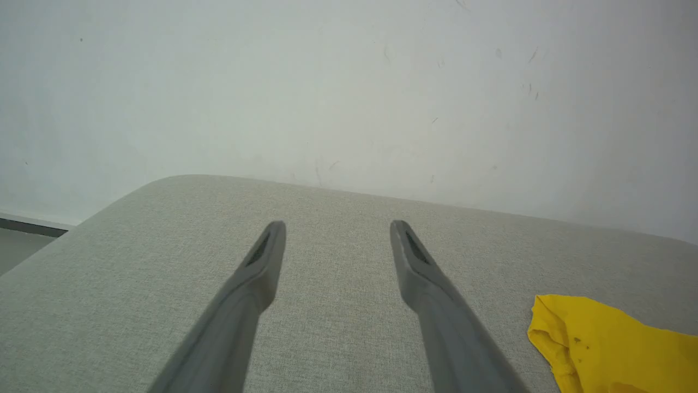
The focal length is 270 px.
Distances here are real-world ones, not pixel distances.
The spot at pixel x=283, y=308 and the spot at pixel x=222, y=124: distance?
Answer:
49.7cm.
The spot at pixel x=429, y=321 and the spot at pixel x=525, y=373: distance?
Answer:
21.1cm.
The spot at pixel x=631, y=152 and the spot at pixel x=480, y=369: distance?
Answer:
75.0cm.
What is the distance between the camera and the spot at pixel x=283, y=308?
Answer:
23.8cm.
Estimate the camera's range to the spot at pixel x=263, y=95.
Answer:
56.7cm.
